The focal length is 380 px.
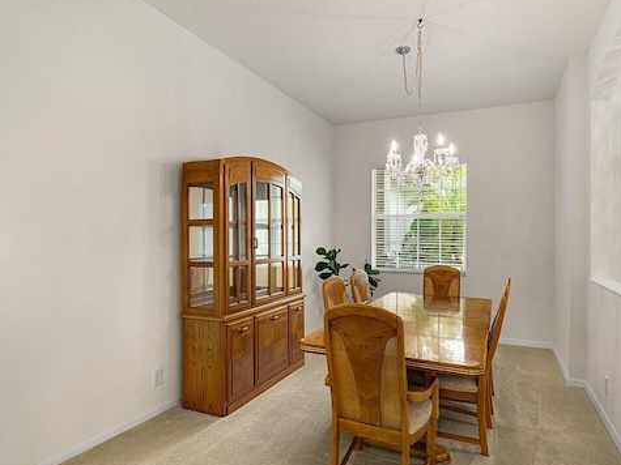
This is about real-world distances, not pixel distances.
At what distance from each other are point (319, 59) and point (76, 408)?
3304 mm

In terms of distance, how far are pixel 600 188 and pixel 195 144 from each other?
3.47 meters

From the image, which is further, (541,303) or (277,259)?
(541,303)

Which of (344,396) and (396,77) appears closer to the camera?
(344,396)

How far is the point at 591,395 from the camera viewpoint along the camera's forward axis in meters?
2.96

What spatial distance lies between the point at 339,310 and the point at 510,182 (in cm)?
397

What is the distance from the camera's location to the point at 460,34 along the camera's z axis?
3.04 metres

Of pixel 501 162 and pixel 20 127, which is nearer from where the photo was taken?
pixel 20 127

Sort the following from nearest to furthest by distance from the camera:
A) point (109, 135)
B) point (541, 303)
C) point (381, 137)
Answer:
point (109, 135) → point (541, 303) → point (381, 137)

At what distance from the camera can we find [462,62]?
353 centimetres

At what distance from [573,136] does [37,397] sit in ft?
14.8

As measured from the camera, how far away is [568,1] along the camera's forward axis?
8.43 ft

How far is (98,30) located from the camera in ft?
8.27

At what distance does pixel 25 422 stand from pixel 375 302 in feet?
8.22

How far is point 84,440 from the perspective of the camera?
2.41 metres

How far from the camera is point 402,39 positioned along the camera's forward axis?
3165 mm

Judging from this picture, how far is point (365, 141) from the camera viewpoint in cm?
552

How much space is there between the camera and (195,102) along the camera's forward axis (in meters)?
3.26

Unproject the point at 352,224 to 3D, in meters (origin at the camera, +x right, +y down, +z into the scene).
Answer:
(0.63, -0.12, 5.55)

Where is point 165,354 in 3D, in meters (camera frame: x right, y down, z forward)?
(-1.10, 0.93, 2.94)

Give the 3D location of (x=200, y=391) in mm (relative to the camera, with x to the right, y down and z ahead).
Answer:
(-830, 1218, 2930)

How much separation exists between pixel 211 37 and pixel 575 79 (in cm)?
328

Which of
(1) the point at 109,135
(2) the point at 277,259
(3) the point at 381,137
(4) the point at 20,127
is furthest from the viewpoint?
(3) the point at 381,137
